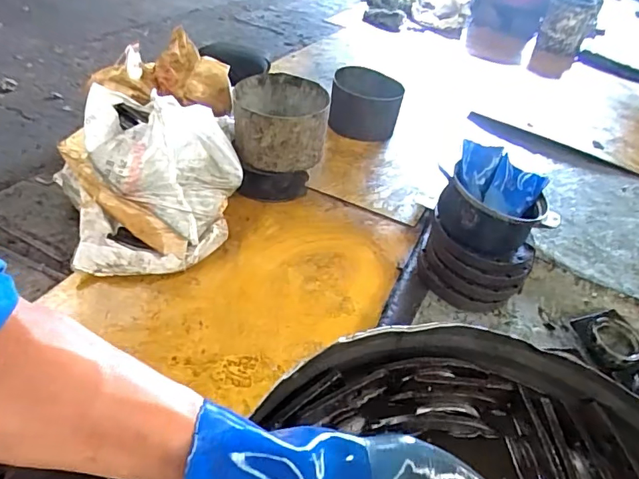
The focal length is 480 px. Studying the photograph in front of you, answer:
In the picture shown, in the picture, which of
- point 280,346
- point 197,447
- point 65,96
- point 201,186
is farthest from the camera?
point 65,96

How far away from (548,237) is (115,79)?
52.49 inches

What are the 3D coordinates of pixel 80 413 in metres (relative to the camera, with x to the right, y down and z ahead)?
(-0.154, 0.112, 0.313)

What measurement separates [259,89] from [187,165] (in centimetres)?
38.6

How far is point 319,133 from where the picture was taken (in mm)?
1416

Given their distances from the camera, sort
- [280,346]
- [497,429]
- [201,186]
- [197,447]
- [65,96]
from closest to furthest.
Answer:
1. [197,447]
2. [497,429]
3. [280,346]
4. [201,186]
5. [65,96]

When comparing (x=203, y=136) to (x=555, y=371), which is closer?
(x=555, y=371)

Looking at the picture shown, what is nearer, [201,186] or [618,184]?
[201,186]

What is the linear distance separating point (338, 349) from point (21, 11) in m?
2.314

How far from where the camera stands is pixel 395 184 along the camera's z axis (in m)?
1.635

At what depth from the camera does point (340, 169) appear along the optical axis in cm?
165.7

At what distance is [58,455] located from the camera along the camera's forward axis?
318mm

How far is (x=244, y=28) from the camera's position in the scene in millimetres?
2651

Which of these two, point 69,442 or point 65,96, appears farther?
point 65,96

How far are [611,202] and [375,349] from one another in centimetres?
148.6

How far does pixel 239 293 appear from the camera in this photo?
1.166 metres

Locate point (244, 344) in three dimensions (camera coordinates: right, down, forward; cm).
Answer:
(-17.0, 23.9, 110.4)

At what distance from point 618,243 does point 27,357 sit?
1657 millimetres

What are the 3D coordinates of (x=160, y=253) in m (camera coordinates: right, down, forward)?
(-0.400, 0.036, 1.218)

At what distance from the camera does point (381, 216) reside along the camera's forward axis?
1.506 meters

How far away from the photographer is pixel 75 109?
5.544ft

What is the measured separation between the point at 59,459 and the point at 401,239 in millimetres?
1199

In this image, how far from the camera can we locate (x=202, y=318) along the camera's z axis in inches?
44.15
